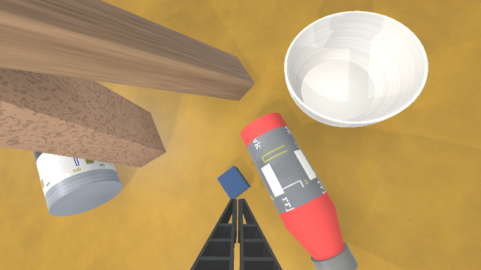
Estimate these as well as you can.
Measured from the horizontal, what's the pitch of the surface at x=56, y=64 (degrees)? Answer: 90
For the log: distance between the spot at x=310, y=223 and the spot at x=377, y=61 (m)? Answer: 0.16
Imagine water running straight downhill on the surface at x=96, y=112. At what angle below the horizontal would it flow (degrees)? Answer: 90
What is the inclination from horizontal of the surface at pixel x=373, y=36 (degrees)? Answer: 73
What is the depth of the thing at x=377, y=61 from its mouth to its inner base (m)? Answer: 0.04
